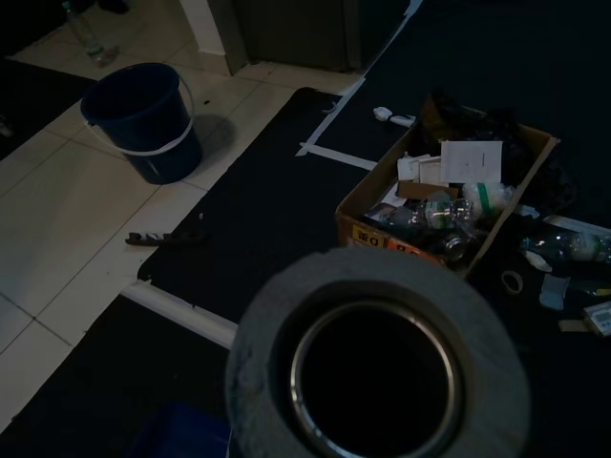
Please report the distance between the lens and point 354,176.
(1) 346 cm
(2) 644 cm
(3) 100 cm
(4) 185 cm
=> 3
Give me the depth of point 284,110.
(1) 121 cm
(2) 248 cm
(3) 59 cm
=> 1
Point 145,195 and point 228,36: which one is nearer to the camera?
(1) point 145,195
(2) point 228,36
=> 1
Taking depth into account, what's the distance between point 228,36 and point 354,176?
(1) 72 cm
(2) 44 cm
=> 1
Depth comparison between point 555,104 and point 484,196: which is farther?
(1) point 484,196
(2) point 555,104
=> 2
